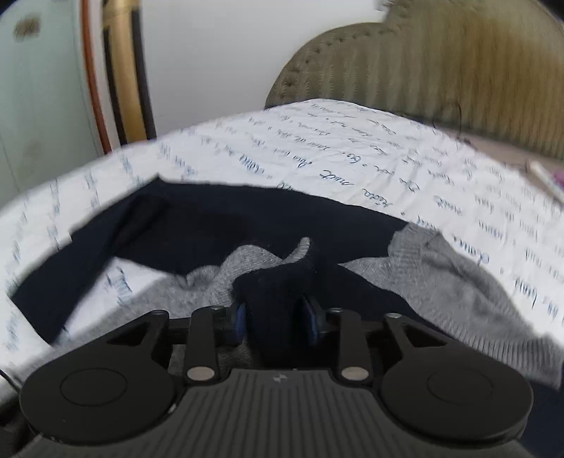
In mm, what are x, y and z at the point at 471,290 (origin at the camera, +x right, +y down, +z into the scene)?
(167, 47, 178)

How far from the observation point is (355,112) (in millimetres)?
567

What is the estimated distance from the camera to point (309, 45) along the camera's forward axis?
686 mm

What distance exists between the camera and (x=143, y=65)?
0.62m

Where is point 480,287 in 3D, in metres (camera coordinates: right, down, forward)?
(0.179, 0.045, 0.179)

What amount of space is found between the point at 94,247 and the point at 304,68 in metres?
0.82

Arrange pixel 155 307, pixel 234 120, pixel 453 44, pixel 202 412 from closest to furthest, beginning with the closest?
pixel 202 412 < pixel 155 307 < pixel 234 120 < pixel 453 44

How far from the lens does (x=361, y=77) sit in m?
0.73

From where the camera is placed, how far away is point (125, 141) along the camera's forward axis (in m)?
0.73

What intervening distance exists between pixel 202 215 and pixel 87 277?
0.13 meters

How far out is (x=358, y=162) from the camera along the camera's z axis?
368mm

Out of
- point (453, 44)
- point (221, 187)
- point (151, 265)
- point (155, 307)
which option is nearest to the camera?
point (155, 307)

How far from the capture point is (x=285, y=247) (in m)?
0.21

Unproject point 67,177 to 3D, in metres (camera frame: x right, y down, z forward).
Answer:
(-0.370, -0.103, 0.342)

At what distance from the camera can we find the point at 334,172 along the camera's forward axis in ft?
1.13

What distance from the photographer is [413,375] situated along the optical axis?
52 millimetres

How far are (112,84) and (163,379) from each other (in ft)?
2.96

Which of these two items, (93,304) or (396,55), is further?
(396,55)

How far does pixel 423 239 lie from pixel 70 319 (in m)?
0.33

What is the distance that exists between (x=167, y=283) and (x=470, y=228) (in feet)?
1.07

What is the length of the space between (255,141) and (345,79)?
1.801 feet

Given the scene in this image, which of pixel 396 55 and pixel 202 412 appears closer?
pixel 202 412

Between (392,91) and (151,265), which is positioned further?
(392,91)
